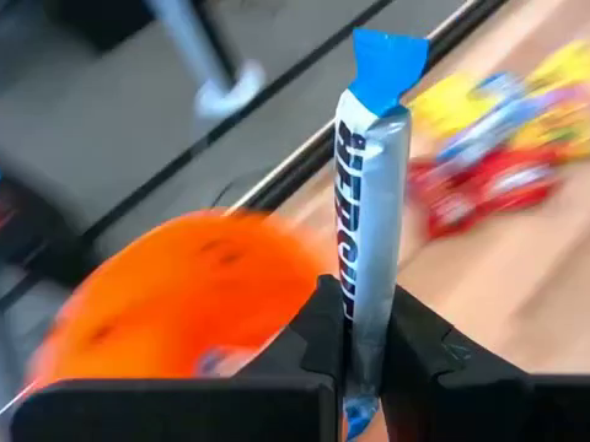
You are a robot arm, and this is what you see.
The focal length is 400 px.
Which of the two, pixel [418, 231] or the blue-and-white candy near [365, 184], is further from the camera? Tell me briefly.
pixel [418, 231]

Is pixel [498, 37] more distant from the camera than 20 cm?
yes

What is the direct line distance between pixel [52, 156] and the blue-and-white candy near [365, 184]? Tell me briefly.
They're about 225.5 cm apart.

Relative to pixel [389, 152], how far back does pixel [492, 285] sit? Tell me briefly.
Pixel [492, 285] sits 24.7 cm further back.

